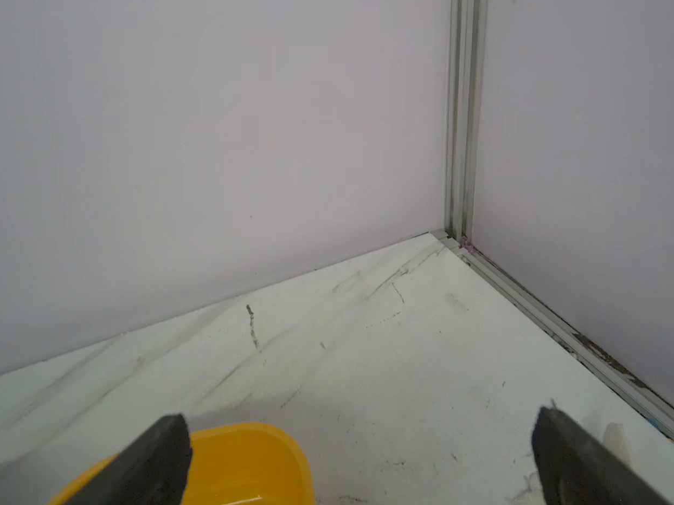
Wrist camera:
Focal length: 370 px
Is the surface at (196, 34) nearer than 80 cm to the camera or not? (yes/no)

yes

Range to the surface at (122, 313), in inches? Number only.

18.4

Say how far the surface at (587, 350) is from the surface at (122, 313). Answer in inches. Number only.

20.7

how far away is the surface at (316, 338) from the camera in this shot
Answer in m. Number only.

0.403

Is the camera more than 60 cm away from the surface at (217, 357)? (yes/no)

no

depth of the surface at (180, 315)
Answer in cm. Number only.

45.9

